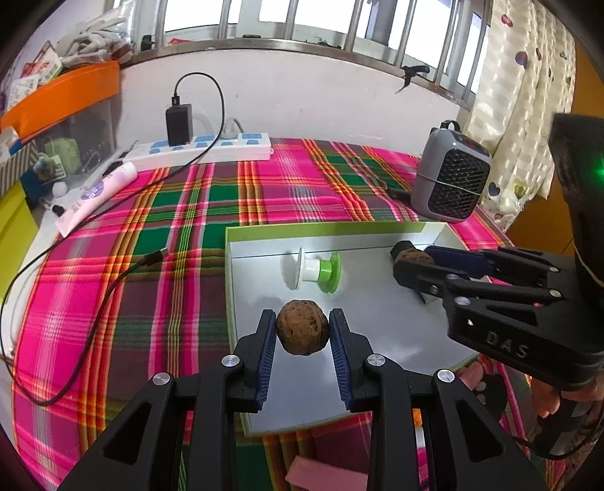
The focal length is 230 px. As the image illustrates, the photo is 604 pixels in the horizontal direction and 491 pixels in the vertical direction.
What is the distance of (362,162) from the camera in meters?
0.40

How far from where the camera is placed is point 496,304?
2.73 inches

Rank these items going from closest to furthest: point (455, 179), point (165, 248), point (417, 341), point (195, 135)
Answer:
1. point (417, 341)
2. point (165, 248)
3. point (455, 179)
4. point (195, 135)

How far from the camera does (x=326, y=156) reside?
0.39 meters

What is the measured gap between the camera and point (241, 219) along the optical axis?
235 millimetres

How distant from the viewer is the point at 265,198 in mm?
268

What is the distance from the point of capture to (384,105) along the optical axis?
0.46m

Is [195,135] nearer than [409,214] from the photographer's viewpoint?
No

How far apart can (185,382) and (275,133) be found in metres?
0.52

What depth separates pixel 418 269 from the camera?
131 millimetres

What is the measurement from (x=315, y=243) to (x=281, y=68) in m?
0.42

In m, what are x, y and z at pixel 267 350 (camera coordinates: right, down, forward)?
(-0.014, 0.038, 0.088)

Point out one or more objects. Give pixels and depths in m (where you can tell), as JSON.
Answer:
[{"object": "cable", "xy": [96, 323]}, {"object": "white power strip", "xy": [214, 152], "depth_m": 0.313}, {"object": "brown walnut", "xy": [301, 331], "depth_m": 0.106}]

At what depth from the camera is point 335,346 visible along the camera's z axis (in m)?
0.09

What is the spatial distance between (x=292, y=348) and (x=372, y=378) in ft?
0.15

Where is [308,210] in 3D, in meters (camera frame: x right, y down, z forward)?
(0.008, -0.053, 0.261)

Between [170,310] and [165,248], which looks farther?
[165,248]

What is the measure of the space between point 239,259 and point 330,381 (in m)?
0.12
